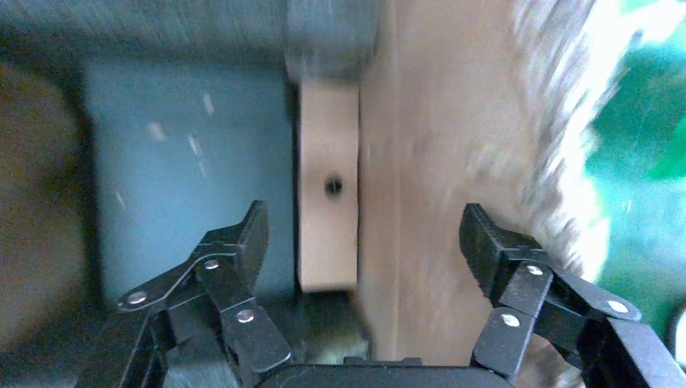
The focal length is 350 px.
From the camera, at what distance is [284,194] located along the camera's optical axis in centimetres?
34.8

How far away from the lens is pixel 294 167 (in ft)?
1.141

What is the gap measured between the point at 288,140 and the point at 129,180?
15.0 cm

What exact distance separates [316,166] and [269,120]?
0.063 meters

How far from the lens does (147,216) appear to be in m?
0.327

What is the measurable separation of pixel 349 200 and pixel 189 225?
0.153 meters

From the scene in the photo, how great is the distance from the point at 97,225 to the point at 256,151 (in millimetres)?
158

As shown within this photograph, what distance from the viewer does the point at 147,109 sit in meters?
0.315

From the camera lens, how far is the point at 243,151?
1.104ft

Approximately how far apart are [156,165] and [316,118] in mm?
154

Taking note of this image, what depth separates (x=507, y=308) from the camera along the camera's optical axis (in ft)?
0.293

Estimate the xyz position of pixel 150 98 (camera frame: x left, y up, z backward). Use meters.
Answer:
(0.175, 0.090, -0.314)

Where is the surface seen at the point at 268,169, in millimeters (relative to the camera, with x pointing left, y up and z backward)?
(75, 28, -343)

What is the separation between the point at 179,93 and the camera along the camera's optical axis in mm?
318

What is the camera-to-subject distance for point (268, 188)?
344 millimetres

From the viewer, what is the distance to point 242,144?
1.100 feet

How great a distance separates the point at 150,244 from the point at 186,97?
0.141 meters

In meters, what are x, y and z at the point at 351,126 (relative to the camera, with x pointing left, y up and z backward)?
(-0.006, 0.067, -0.334)
